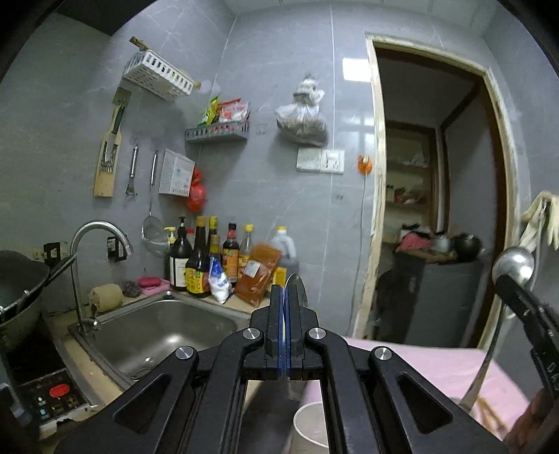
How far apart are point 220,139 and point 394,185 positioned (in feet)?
5.68

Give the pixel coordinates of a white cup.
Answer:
(309, 430)

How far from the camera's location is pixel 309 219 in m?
0.76

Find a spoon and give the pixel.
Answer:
(303, 295)

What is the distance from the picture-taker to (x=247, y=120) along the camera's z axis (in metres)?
0.77

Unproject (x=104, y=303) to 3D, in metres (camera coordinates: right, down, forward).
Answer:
(-0.469, 0.180, 0.405)

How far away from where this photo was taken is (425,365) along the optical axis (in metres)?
0.32

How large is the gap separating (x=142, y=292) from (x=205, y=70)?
100.0cm

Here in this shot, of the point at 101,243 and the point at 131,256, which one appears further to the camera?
the point at 131,256

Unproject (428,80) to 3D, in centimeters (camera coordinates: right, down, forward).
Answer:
(127.0, -133.8, 113.9)

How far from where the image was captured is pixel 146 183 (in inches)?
24.47

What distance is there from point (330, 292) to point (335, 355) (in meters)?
0.73

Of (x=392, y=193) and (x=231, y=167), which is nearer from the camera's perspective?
(x=231, y=167)

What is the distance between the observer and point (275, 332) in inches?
3.29

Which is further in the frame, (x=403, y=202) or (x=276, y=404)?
(x=403, y=202)

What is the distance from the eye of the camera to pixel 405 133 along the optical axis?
1731mm

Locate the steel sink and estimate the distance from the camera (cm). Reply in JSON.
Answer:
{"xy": [164, 332], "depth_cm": 57.1}

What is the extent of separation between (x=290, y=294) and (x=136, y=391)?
0.09 meters

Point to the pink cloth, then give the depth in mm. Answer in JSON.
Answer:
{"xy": [437, 370], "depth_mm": 296}

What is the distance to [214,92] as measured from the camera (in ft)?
2.76

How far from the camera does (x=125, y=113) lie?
18.09 inches
